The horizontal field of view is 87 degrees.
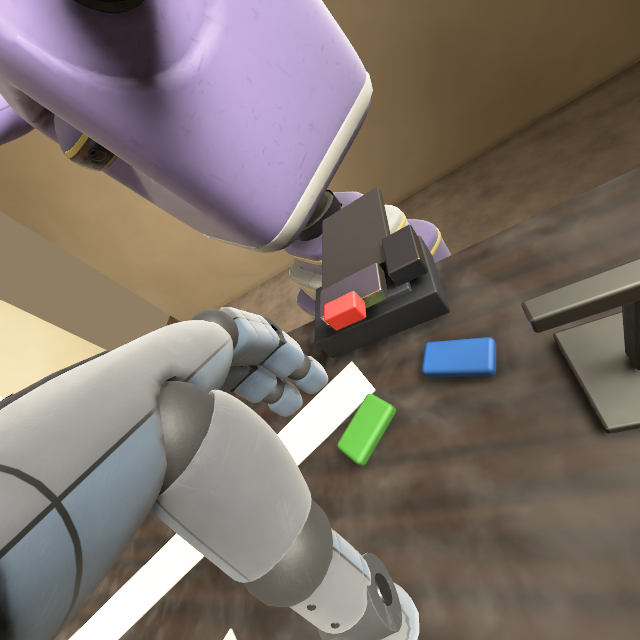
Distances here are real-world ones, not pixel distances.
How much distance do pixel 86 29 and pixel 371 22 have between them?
1.253 metres

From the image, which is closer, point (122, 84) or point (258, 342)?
point (258, 342)

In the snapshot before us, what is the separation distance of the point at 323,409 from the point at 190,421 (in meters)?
0.270

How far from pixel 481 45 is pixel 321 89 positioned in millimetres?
1213

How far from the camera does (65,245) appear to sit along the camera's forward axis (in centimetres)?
200.0

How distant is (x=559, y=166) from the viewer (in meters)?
1.257

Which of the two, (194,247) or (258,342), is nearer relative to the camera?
(258,342)

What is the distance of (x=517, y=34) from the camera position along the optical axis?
1.236 metres

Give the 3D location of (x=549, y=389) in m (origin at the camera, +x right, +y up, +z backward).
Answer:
(0.152, -0.046, -0.221)

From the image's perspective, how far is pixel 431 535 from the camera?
21.8 centimetres

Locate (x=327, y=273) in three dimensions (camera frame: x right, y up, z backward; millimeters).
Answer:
(8, 49, -352)

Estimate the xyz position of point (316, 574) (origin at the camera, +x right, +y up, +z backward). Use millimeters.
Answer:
(-1, -56, -73)

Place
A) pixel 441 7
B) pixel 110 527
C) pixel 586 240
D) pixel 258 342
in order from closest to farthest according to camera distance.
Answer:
pixel 110 527 → pixel 258 342 → pixel 586 240 → pixel 441 7

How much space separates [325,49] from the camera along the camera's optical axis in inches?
18.61

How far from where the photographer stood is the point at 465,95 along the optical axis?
4.549 ft

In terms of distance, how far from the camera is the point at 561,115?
4.564 feet

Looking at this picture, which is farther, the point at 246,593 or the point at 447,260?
the point at 447,260

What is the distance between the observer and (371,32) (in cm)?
123.7

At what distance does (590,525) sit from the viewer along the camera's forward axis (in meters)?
0.177

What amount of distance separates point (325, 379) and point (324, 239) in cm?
25.3

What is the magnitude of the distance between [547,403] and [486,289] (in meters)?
0.109

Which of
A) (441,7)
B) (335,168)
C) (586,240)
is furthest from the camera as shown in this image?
(441,7)

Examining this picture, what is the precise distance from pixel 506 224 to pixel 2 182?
2.391 metres
